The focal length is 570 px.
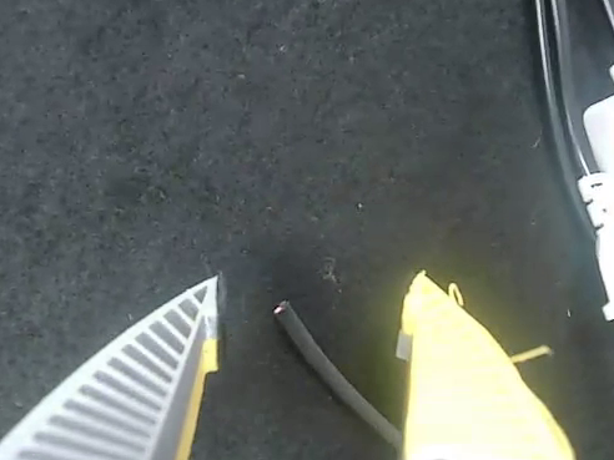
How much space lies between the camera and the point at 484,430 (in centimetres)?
8.7

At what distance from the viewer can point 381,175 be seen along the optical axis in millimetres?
146

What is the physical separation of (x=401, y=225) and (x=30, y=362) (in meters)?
0.10

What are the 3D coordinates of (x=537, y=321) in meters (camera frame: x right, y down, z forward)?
(0.062, 0.025, 0.158)

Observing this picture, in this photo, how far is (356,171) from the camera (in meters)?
0.14

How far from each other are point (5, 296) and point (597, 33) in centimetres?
16.4

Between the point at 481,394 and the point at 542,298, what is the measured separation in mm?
72

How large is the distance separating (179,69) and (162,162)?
2.3cm

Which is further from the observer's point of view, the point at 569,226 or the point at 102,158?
the point at 569,226

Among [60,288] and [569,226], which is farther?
[569,226]

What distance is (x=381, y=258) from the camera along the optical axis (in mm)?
148

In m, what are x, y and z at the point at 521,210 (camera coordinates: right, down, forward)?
(0.056, -0.005, 0.154)

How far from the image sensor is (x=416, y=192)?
0.15 m

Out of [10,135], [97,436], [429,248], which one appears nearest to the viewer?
[97,436]

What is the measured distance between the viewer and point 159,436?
0.09 metres

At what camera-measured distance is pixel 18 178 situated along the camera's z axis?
0.13 meters

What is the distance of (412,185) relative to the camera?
148 mm
